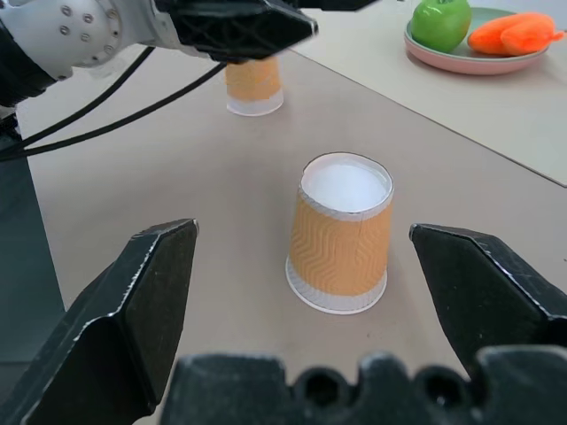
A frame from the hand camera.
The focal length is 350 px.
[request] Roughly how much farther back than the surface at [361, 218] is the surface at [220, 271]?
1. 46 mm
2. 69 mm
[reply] 2. 69 mm
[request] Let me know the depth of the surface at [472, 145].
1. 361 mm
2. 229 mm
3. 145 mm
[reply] 1. 361 mm
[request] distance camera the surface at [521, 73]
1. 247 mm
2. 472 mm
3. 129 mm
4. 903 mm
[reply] 2. 472 mm
